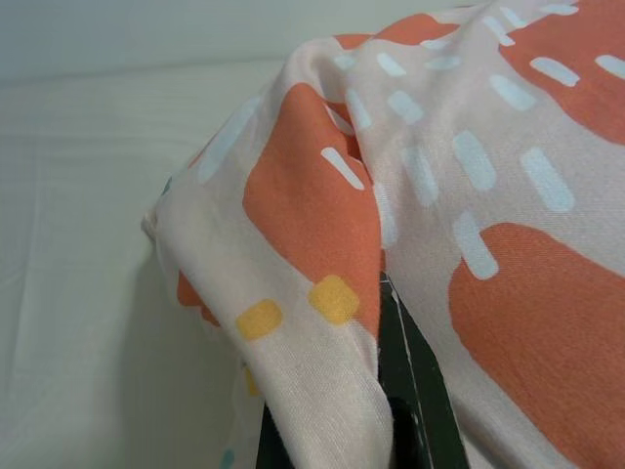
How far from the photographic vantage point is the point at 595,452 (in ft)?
0.226

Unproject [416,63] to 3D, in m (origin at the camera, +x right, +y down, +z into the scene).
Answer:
(0.034, -0.057, 0.133)

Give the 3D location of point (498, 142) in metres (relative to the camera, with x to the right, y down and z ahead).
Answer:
(0.048, -0.024, 0.104)

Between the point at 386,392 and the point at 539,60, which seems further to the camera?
the point at 539,60

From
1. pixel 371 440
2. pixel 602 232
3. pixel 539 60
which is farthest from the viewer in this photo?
pixel 539 60

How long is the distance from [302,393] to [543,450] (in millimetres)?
47

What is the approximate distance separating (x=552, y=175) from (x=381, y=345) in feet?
0.201

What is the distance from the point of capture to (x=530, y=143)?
0.335ft

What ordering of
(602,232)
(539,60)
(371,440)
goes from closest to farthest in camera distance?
(371,440)
(602,232)
(539,60)

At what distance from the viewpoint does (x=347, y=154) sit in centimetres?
11.4

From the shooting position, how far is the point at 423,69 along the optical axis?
0.129 metres

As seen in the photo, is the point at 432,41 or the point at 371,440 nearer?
the point at 371,440

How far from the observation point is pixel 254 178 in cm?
10.8

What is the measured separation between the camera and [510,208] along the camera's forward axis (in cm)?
9.5

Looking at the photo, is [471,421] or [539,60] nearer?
[471,421]

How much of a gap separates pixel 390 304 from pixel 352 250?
14 millimetres

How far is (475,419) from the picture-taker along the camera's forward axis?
0.079m

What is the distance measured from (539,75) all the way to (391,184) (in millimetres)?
61

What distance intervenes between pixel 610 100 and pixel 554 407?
0.281ft

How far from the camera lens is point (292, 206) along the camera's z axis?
9.6cm

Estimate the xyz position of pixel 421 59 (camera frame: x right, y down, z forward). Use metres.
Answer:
(0.036, -0.059, 0.134)

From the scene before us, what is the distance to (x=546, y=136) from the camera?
0.103 metres

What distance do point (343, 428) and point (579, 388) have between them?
0.047 meters
